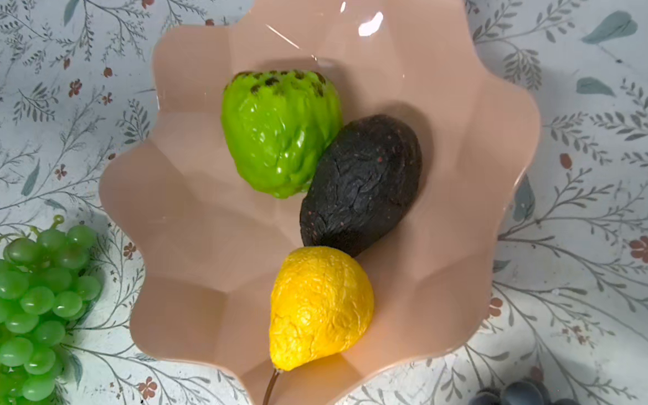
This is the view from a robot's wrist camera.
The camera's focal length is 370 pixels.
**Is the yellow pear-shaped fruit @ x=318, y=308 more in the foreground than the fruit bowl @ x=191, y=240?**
yep

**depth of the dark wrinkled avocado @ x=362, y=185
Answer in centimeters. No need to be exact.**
~20 cm

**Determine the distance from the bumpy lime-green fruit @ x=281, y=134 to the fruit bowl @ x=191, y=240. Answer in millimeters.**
~97 mm

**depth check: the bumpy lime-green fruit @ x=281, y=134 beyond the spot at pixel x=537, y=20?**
nope

